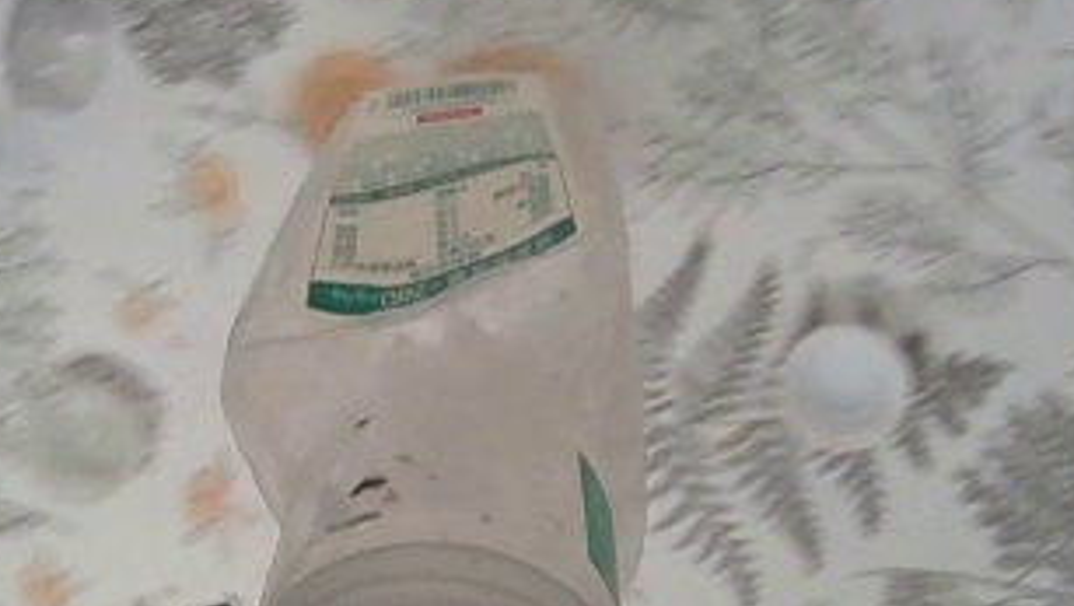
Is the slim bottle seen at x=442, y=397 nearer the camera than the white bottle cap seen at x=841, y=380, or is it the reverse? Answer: slim bottle
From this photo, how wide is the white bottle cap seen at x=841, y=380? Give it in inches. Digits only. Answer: 1.2
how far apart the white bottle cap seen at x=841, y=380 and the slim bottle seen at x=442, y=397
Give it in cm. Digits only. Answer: 20.8
